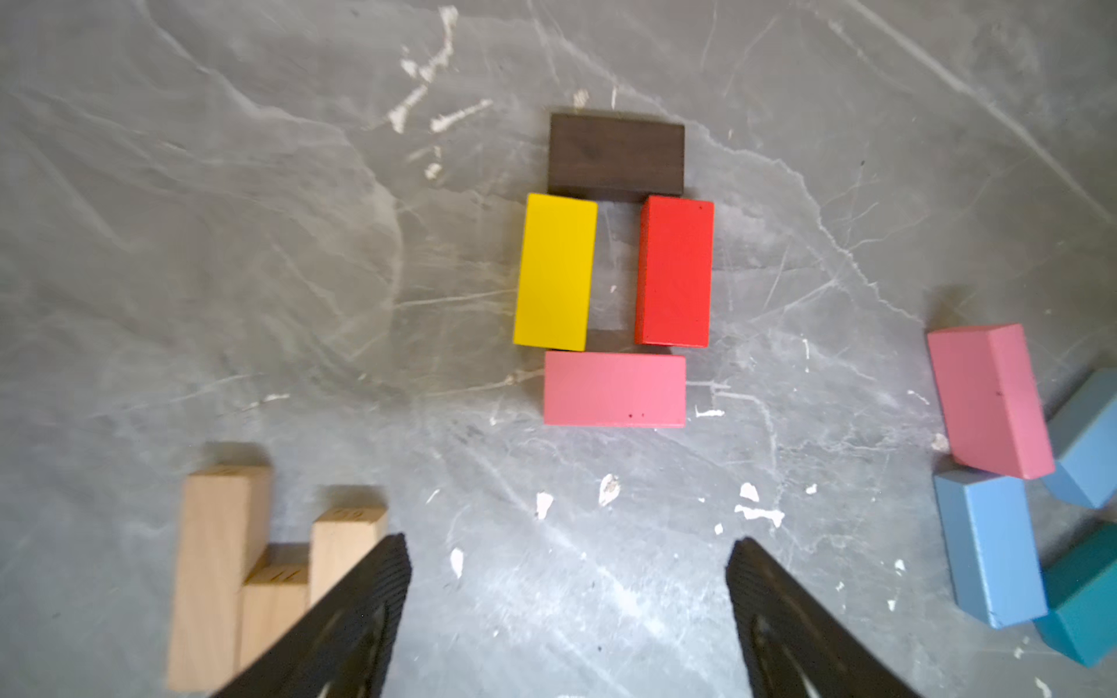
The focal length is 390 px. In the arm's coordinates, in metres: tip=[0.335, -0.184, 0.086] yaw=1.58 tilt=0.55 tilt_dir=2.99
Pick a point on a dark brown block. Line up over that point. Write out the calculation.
Dark brown block: pixel (614, 158)
Spot straight below the gripper: (545, 471)
Gap right in the picture ≈ 0.029 m
Gap up in the picture ≈ 0.128 m
Picture right, in the arm's axes = (cos(yaw), sin(yaw)) = (cos(1.58), sin(1.58)) = (-0.009, 1.000)
Picture up, in the arm's axes = (-sin(yaw), cos(yaw)) = (-1.000, -0.009)
Move = gap right * picture right + gap up * picture up = 0.029 * (-0.009, 1.000) + 0.128 * (-1.000, -0.009) = (-0.128, 0.028) m
Target = tip + move = (0.335, -0.184) + (-0.128, 0.028) = (0.207, -0.156) m
Distance to move = sqrt((-0.128)^2 + 0.028^2) = 0.131 m
Lined up before moving (within 0.02 m)? 0.131 >= 0.02, so no
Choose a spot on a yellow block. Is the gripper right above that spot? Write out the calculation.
Yellow block: pixel (560, 226)
Spot straight below the gripper: (545, 471)
Gap right in the picture ≈ 0.006 m
Gap up in the picture ≈ 0.100 m
Picture right, in the arm's axes = (cos(yaw), sin(yaw)) = (cos(1.58), sin(1.58)) = (-0.009, 1.000)
Picture up, in the arm's axes = (-sin(yaw), cos(yaw)) = (-1.000, -0.009)
Move = gap right * picture right + gap up * picture up = 0.006 * (-0.009, 1.000) + 0.100 * (-1.000, -0.009) = (-0.100, 0.005) m
Target = tip + move = (0.335, -0.184) + (-0.100, 0.005) = (0.235, -0.179) m
Distance to move = sqrt((-0.100)^2 + 0.005^2) = 0.100 m
Lined up (within 0.02 m)? 0.100 >= 0.02, so no
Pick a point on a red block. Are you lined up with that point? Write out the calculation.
Red block: pixel (676, 221)
Spot straight below the gripper: (545, 471)
Gap right in the picture ≈ 0.057 m
Gap up in the picture ≈ 0.102 m
Picture right, in the arm's axes = (cos(yaw), sin(yaw)) = (cos(1.58), sin(1.58)) = (-0.009, 1.000)
Picture up, in the arm's axes = (-sin(yaw), cos(yaw)) = (-1.000, -0.009)
Move = gap right * picture right + gap up * picture up = 0.057 * (-0.009, 1.000) + 0.102 * (-1.000, -0.009) = (-0.103, 0.056) m
Target = tip + move = (0.335, -0.184) + (-0.103, 0.056) = (0.232, -0.128) m
Distance to move = sqrt((-0.103)^2 + 0.056^2) = 0.117 m
Lined up (within 0.02 m)? 0.117 >= 0.02, so no
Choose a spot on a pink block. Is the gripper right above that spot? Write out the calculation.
Pink block: pixel (979, 357)
Spot straight below the gripper: (545, 471)
Gap right in the picture ≈ 0.188 m
Gap up in the picture ≈ 0.046 m
Picture right, in the arm's axes = (cos(yaw), sin(yaw)) = (cos(1.58), sin(1.58)) = (-0.009, 1.000)
Picture up, in the arm's axes = (-sin(yaw), cos(yaw)) = (-1.000, -0.009)
Move = gap right * picture right + gap up * picture up = 0.188 * (-0.009, 1.000) + 0.046 * (-1.000, -0.009) = (-0.048, 0.188) m
Target = tip + move = (0.335, -0.184) + (-0.048, 0.188) = (0.287, 0.004) m
Distance to move = sqrt((-0.048)^2 + 0.188^2) = 0.194 m
Lined up (within 0.02 m)? 0.194 >= 0.02, so no
